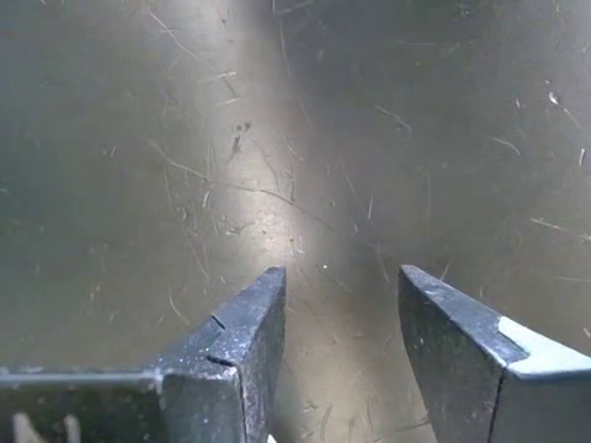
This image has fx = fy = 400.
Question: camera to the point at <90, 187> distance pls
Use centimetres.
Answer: It's about 23.7 centimetres away.

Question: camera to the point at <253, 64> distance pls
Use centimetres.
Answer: It's about 22.5 centimetres away.

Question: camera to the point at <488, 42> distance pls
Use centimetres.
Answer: It's about 20.5 centimetres away.

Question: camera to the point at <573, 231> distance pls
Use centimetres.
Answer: It's about 19.3 centimetres away.

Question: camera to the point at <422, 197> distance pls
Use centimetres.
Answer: It's about 20.6 centimetres away.

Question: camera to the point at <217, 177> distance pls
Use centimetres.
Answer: It's about 22.5 centimetres away.

